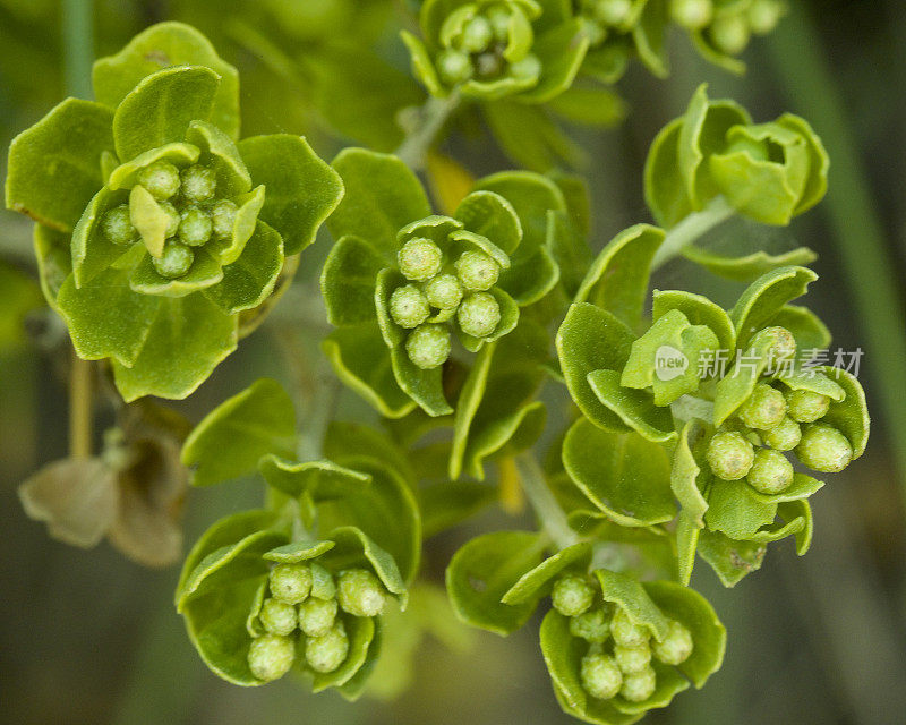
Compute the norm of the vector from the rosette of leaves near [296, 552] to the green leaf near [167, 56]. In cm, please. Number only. 5.5
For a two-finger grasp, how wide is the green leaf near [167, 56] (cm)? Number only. 1.5
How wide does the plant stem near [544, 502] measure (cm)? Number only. 0.3
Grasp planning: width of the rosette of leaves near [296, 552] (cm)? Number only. 2.5
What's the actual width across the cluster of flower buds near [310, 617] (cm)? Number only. 1.5
